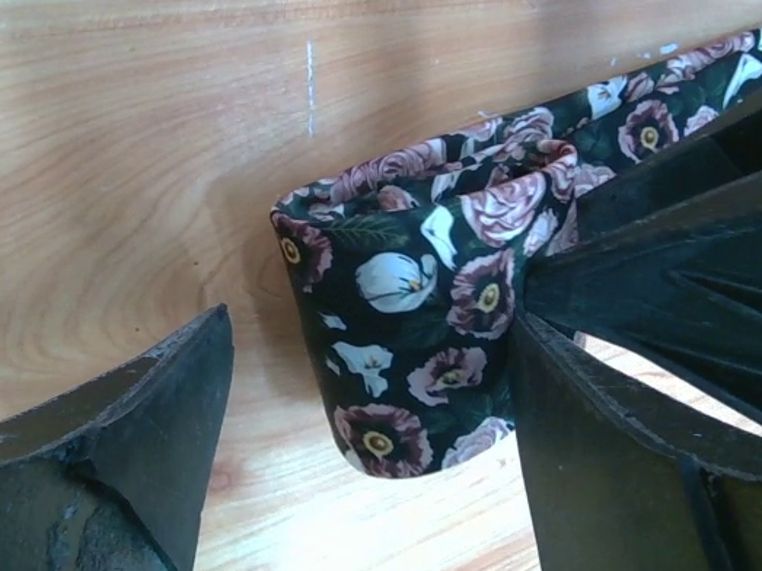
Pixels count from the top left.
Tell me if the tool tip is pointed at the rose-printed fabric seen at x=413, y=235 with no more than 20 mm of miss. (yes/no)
no

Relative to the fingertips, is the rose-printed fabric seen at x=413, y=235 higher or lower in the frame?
higher

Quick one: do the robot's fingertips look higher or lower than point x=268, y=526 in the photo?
higher

